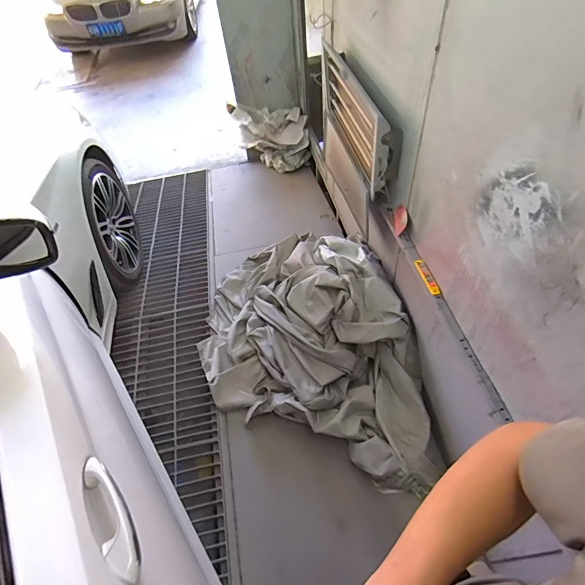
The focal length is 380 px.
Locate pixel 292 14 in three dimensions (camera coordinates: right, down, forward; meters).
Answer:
(0.002, -1.624, 2.194)

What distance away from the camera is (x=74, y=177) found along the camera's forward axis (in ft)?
4.902

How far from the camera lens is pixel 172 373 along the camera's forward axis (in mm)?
1760

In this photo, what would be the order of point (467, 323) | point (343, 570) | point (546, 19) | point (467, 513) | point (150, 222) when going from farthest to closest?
point (150, 222) → point (343, 570) → point (467, 323) → point (546, 19) → point (467, 513)

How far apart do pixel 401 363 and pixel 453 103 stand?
36.61 inches

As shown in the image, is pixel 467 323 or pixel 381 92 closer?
pixel 467 323

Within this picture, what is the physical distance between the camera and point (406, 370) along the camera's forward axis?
1458mm

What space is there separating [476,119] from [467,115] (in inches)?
1.34

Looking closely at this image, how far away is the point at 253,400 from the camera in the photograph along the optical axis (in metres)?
1.520

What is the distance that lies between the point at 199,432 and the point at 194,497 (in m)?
0.239

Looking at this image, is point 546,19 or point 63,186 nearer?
point 546,19

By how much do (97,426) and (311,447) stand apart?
85.3 centimetres

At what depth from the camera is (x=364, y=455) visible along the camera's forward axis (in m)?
1.333

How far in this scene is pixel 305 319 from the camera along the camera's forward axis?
1.517 m

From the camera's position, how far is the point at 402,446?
131.6 cm

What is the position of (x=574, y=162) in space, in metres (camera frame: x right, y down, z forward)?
(0.439, -0.202, 0.584)

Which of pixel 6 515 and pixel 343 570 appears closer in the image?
pixel 6 515

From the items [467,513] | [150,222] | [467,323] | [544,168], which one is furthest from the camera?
[150,222]

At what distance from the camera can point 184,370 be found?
1722mm

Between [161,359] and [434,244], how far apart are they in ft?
4.411

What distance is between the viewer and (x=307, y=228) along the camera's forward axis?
2.309m

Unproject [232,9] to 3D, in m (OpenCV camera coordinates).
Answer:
(-0.347, -1.639, 2.174)

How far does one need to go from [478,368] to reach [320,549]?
0.815m
